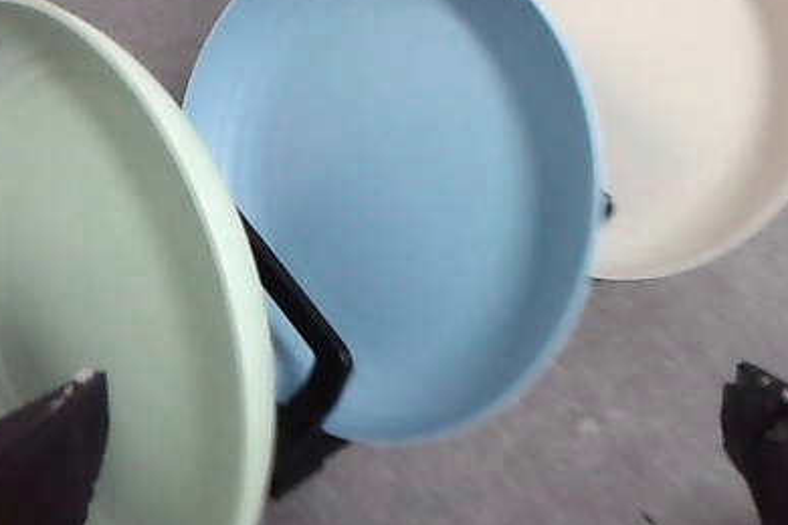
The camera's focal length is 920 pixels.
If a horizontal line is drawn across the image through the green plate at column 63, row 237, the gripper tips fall below it.
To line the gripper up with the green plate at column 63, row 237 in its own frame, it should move 12.1 cm to the left and 4.5 cm down.
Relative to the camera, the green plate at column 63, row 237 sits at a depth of 31.1 cm.
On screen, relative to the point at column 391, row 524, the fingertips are higher.
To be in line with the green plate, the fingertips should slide 12.1 cm to the left.
